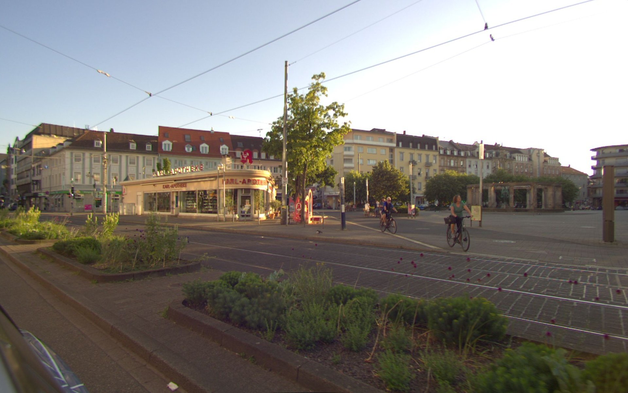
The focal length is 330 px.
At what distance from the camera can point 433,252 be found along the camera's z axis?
9.76m

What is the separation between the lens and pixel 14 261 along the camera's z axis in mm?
7982

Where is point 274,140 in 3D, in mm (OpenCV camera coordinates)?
(-2477, -3910, 23685)

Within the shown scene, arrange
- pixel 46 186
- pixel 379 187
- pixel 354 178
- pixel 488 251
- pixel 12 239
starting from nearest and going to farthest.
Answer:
pixel 488 251 < pixel 12 239 < pixel 379 187 < pixel 354 178 < pixel 46 186

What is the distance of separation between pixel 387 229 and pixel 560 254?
1034 cm

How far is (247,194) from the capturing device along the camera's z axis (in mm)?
26696

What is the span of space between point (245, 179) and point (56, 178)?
5912 centimetres

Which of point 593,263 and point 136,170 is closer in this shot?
point 593,263

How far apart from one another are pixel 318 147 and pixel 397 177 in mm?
16225

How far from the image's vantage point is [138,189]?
37.7 metres

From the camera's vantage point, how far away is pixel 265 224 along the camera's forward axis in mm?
23493

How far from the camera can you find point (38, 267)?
285 inches

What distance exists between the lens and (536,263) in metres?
8.06

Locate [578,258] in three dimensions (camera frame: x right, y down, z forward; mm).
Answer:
(7648, 1737, 9273)

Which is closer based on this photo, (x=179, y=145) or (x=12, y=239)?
(x=12, y=239)

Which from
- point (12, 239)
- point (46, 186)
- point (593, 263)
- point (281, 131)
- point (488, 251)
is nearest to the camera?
point (593, 263)

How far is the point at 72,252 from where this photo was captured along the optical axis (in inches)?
308

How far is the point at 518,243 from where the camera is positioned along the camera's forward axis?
12.2 meters

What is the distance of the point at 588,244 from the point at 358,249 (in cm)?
863

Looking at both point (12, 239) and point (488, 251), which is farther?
point (12, 239)

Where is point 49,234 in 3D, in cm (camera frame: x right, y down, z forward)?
(-903, 132, 1135)

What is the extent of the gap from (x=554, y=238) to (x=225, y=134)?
72.2m

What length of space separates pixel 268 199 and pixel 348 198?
2654cm
